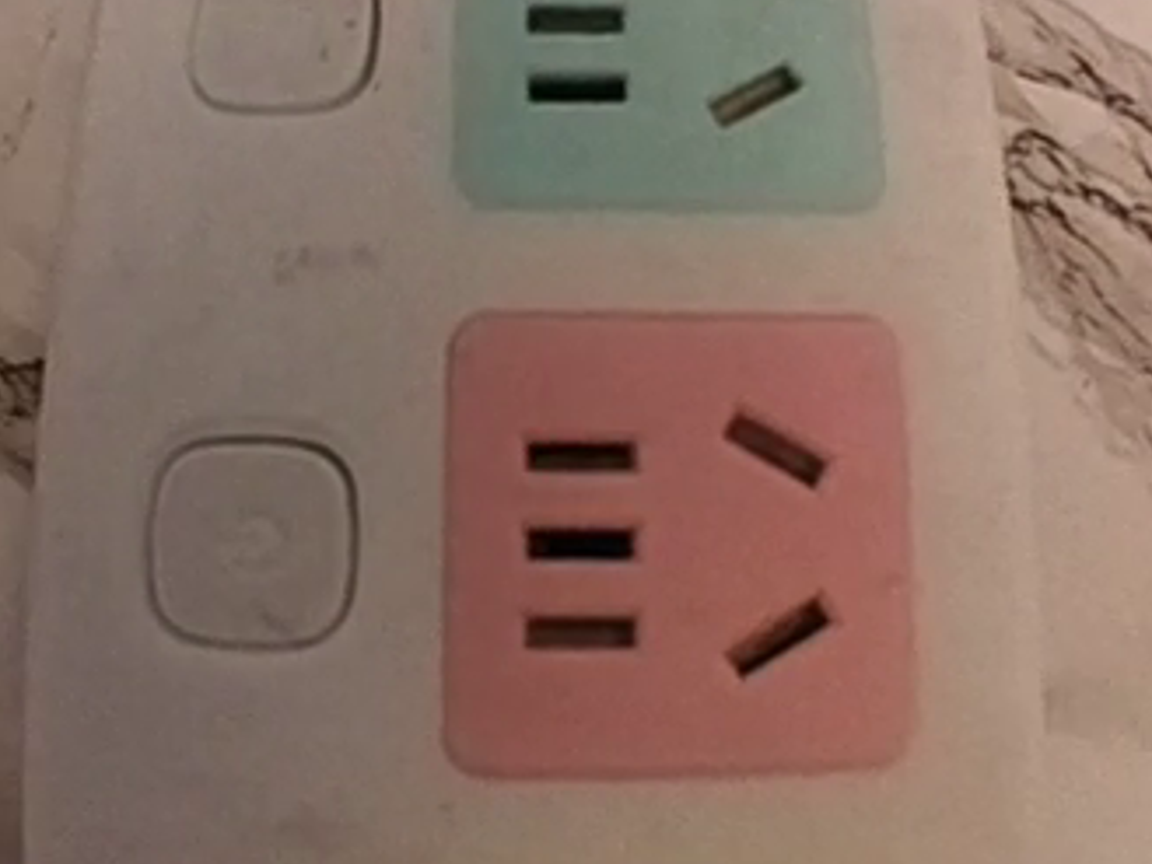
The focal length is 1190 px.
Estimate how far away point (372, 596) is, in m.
0.08
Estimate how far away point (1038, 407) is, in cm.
12.8
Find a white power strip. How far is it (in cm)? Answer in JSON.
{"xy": [537, 638], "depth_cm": 7.7}
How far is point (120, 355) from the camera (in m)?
0.08
